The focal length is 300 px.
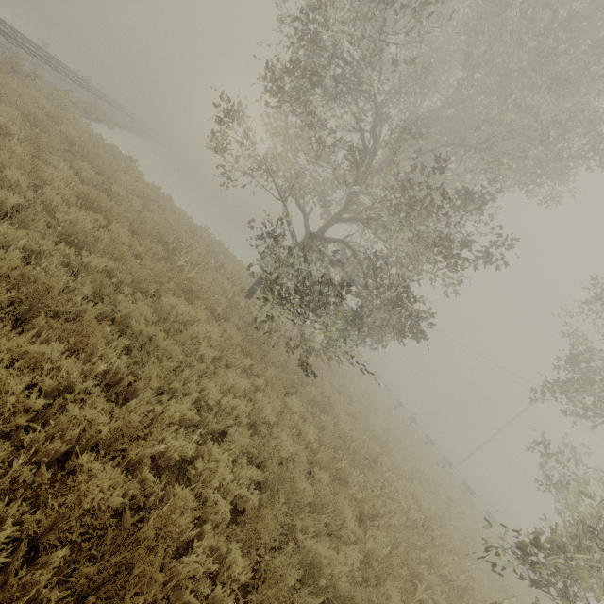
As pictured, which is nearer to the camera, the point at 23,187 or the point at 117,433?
the point at 117,433

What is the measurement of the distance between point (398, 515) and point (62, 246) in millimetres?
8759

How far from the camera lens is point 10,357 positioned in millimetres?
2900

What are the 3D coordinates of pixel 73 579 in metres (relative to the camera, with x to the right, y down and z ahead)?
(-1.68, 2.04, 2.21)

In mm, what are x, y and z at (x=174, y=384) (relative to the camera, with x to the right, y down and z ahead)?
(-2056, 1328, 4855)

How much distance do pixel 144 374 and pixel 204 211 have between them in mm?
32828

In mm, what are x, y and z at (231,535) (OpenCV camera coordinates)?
(-869, 2888, 3734)

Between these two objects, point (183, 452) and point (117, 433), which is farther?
point (183, 452)

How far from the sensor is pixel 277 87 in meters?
8.06

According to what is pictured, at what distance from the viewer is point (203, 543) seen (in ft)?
10.7

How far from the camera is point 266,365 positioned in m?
9.87

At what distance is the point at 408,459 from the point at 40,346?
1559cm

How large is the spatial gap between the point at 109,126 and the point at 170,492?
2648 cm

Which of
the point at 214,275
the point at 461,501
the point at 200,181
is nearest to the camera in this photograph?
the point at 214,275

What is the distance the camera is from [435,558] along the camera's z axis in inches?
282

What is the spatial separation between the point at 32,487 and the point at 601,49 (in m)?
16.0

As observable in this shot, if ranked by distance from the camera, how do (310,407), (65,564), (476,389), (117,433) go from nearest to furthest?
(65,564) → (117,433) → (310,407) → (476,389)

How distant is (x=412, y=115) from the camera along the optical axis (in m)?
12.4

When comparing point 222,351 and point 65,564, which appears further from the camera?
point 222,351

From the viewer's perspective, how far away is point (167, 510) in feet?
9.84

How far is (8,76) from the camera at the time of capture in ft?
31.7

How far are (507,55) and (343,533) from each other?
43.0ft
